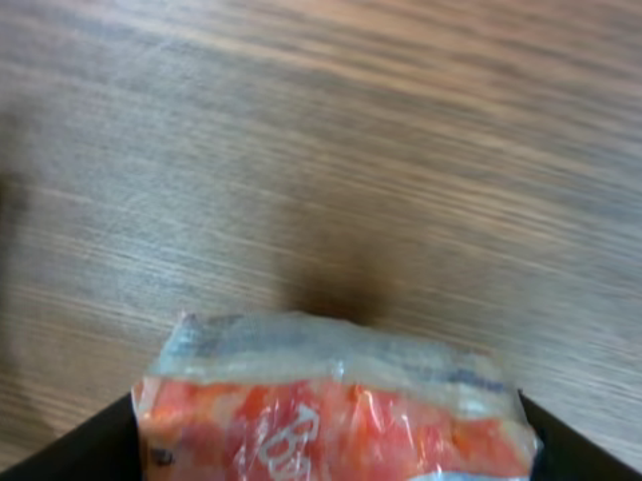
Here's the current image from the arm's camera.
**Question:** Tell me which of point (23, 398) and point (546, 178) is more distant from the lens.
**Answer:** point (23, 398)

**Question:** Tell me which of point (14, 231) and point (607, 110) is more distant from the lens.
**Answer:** point (14, 231)

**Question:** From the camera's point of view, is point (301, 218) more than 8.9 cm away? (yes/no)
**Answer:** Yes.

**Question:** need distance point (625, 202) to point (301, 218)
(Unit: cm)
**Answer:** 8.0

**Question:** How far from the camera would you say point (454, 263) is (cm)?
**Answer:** 11.5

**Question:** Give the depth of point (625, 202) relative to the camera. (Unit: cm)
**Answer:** 10.4

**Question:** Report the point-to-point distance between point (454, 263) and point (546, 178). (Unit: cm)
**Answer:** 3.1

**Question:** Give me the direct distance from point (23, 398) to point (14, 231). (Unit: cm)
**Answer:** 6.7

